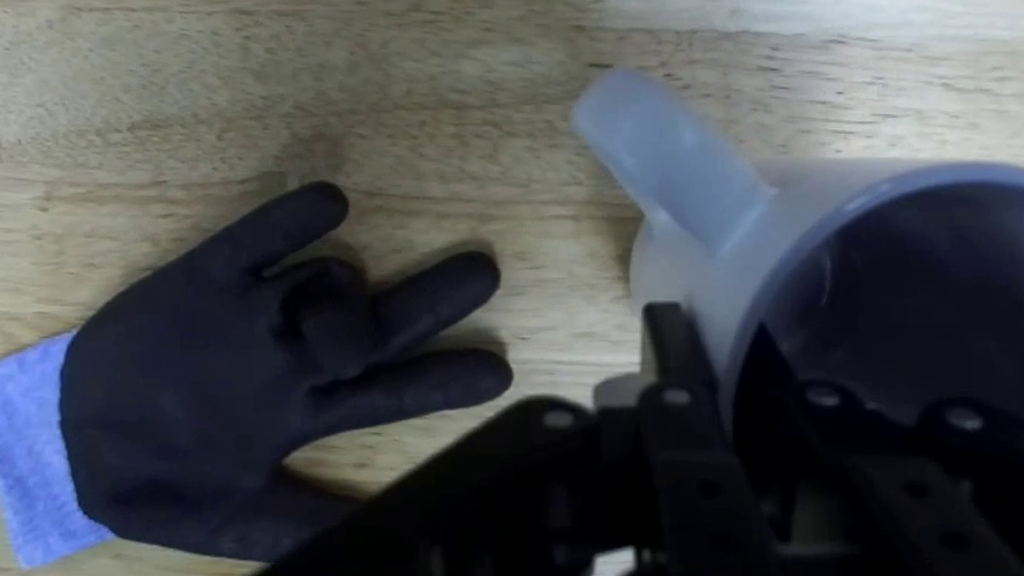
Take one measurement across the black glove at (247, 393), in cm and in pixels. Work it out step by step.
True span ≈ 15.6 cm
Opposite edges: (79, 501), (469, 253)
Span in the image = √((469 - 79)² + (501 - 253)²) = 462 px
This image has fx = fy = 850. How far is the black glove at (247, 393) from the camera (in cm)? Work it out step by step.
Depth = focal length · true span / span in the image = 850 · 15.6 / 462 = 28.7 cm
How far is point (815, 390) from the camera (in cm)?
13.0
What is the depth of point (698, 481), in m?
0.100
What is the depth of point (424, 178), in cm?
28.3
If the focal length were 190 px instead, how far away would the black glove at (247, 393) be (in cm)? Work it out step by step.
Depth = focal length · true span / span in the image = 190 · 15.6 / 462 = 6.4 cm
